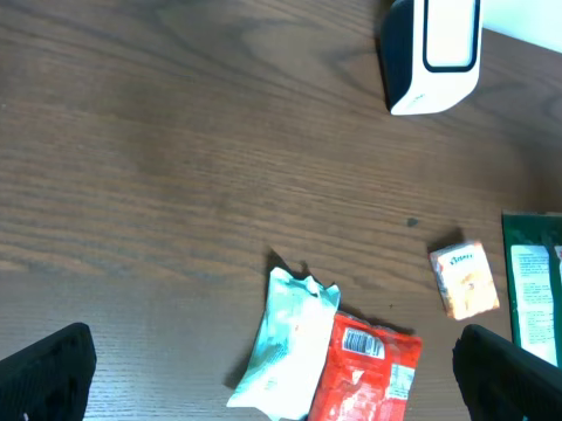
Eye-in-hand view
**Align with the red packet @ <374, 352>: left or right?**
right

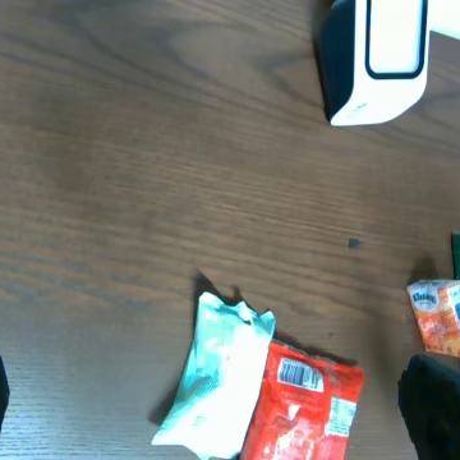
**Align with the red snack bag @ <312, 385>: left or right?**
right

